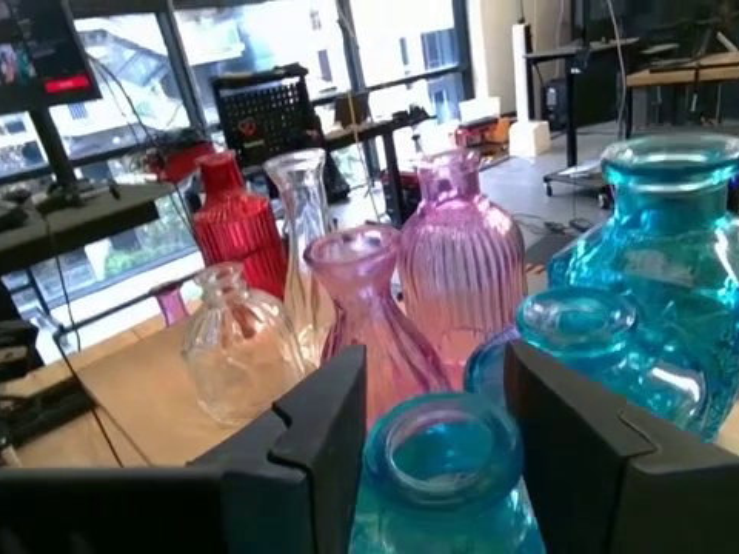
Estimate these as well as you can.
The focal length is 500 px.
I want the one farther from the camera, pixel (x=20, y=217) or pixel (x=362, y=454).
Pixel (x=20, y=217)

From the camera, how far is pixel (x=156, y=94)?
Roughly 342.0 cm

What is the distance between the camera and pixel (x=123, y=26)?
Roughly 327.1 cm

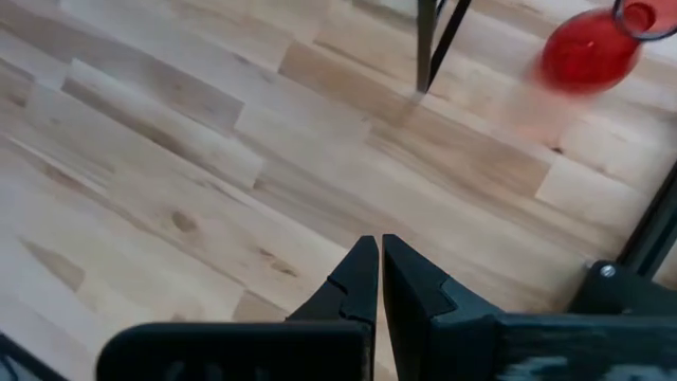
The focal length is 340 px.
From the camera, how far is pixel (x=346, y=202)?
Roughly 35.5 cm

What is the distance between the camera and pixel (x=589, y=276)?
Roughly 29.5 cm

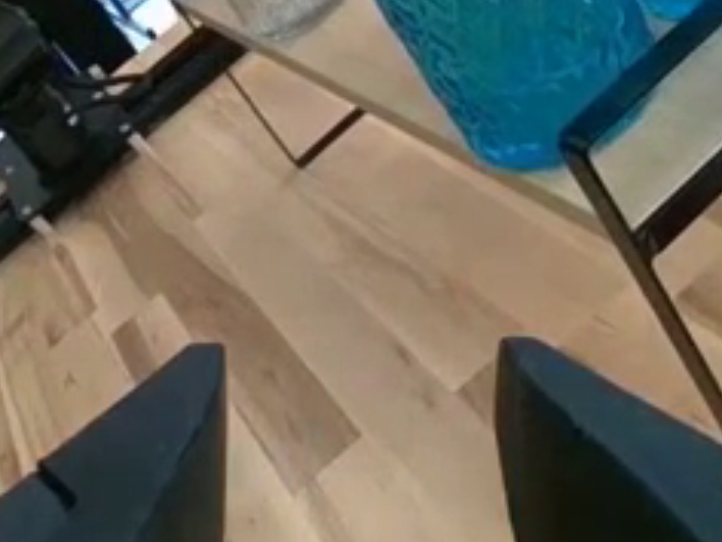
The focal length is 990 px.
From the camera, how far is pixel (x=139, y=267)?
Roughly 69.2 cm

What is the distance between the camera and pixel (x=139, y=81)?
Roughly 88.4 cm

